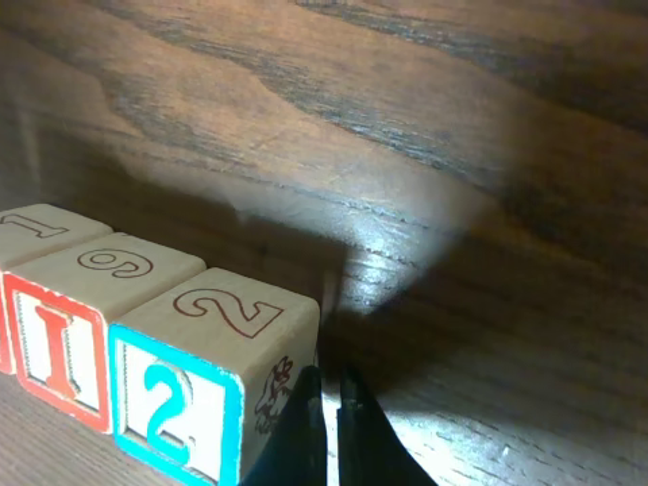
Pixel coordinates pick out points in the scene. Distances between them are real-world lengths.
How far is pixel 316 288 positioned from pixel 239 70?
4.7cm

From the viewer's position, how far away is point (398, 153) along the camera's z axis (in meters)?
0.078

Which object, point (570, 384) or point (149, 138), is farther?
point (149, 138)

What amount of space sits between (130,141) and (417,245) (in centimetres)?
7.1

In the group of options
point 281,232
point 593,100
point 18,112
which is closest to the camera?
point 593,100

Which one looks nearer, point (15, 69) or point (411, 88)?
point (411, 88)

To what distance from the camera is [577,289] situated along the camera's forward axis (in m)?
0.073

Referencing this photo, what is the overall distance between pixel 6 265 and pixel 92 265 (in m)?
0.016

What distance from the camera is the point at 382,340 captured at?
91mm

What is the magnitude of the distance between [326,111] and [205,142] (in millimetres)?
29

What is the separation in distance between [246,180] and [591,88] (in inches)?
2.50

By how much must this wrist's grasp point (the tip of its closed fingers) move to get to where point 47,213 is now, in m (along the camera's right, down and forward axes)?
(-0.071, -0.042, 0.019)

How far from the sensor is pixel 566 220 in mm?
71

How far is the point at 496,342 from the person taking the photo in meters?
0.081

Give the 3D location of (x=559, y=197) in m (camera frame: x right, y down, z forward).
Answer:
(0.038, -0.007, 0.070)

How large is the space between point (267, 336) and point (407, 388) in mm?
33

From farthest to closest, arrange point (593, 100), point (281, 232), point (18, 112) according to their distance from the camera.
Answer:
point (18, 112) → point (281, 232) → point (593, 100)

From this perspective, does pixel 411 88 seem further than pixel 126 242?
No

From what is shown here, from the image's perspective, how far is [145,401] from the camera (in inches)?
3.11

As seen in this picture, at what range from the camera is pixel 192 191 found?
99 millimetres

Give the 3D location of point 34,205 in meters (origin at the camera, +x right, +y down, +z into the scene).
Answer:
(-0.079, -0.010, 0.118)

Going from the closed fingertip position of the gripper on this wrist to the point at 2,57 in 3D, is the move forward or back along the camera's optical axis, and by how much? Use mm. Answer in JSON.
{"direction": "forward", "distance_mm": 18}

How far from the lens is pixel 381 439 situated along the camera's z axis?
0.064m

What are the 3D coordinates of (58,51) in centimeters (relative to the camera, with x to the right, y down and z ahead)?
(-6.5, -4.7, 10.4)

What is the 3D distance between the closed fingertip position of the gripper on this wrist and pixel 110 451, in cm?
9.3

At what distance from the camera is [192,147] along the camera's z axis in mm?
96

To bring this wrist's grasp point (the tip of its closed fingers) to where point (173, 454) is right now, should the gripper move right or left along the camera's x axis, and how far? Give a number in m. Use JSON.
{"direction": "left", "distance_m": 0.026}
